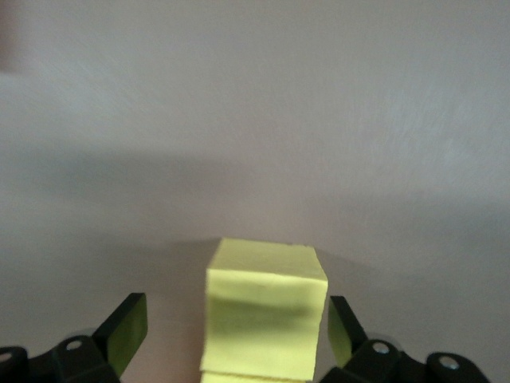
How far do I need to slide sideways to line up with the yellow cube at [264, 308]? 1.4 cm to the right
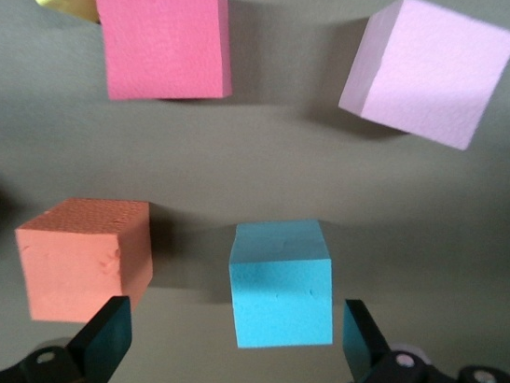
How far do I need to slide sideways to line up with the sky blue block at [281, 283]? 2.2 cm to the right
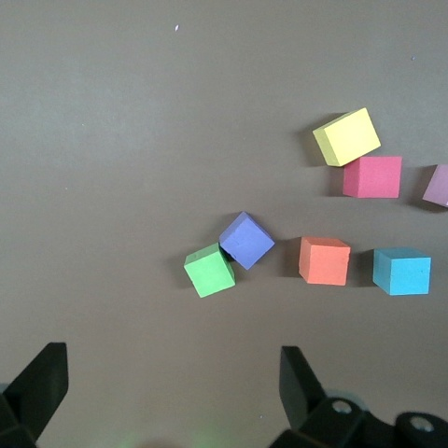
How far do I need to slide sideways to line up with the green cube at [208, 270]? 2.7 cm to the right
